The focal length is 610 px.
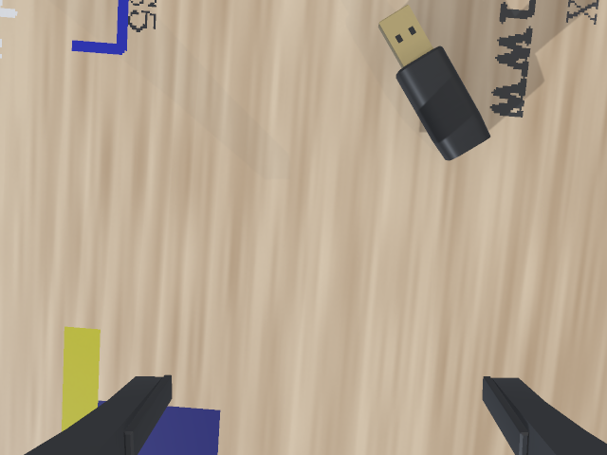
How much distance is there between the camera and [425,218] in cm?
15.7

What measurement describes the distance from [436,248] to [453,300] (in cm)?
1.4

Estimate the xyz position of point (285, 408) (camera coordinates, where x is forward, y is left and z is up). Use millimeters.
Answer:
(165, 5, -49)

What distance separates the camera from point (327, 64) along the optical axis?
6.05 inches

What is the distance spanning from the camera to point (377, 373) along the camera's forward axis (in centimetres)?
16.2

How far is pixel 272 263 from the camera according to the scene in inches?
6.32

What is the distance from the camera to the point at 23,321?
16.7 cm

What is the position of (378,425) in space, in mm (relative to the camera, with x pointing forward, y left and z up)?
(164, -20, -53)

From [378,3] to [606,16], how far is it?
2.23 inches

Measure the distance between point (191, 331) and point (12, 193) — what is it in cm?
5.8

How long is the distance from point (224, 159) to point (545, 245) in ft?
0.282

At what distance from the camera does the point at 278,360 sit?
0.164m

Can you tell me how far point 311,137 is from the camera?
156 millimetres

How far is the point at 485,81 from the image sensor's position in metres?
0.151
